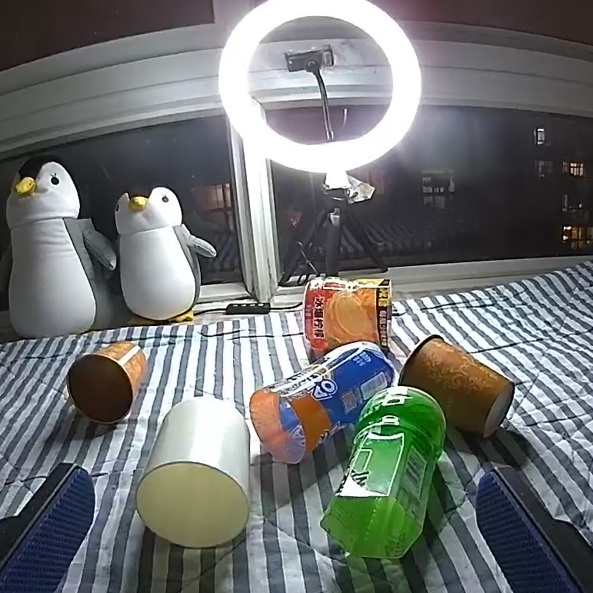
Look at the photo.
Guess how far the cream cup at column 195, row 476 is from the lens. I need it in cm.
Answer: 28.3 cm
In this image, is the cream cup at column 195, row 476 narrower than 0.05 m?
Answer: No
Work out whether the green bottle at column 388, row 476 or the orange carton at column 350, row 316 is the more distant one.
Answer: The orange carton
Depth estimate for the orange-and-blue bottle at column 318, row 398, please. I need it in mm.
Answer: 374 mm
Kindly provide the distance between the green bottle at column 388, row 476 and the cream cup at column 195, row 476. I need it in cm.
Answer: 11.8 cm
